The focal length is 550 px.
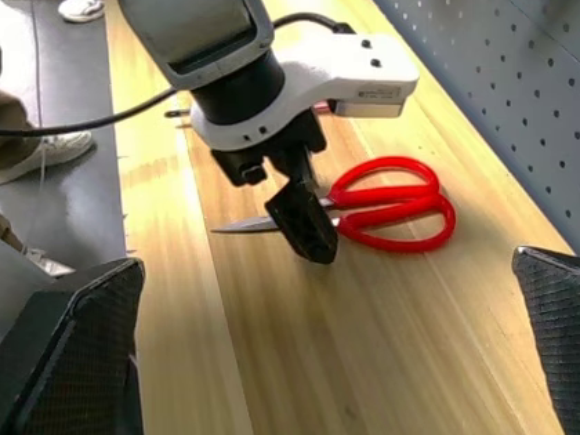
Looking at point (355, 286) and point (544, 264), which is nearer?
point (544, 264)

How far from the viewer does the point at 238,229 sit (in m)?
0.364

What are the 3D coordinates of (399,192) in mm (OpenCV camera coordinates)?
(78, -18, 391)

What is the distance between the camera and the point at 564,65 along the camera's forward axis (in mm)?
361

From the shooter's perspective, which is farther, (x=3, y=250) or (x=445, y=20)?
(x=445, y=20)

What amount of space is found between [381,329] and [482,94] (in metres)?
0.244

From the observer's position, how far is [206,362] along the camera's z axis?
11.54 inches

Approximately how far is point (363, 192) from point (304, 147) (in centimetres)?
9.5

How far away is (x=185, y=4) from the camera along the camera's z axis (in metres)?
0.239

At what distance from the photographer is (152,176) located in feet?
1.310

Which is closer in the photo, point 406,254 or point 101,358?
point 101,358

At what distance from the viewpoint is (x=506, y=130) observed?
43.6cm

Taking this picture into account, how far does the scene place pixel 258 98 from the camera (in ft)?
0.916

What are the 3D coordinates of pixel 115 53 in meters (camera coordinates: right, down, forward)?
(-0.167, -0.157, 0.522)

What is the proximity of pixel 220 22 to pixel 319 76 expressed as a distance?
6.4cm

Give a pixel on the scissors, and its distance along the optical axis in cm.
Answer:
(391, 206), 38.3 cm

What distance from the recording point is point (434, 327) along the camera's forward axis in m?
0.318
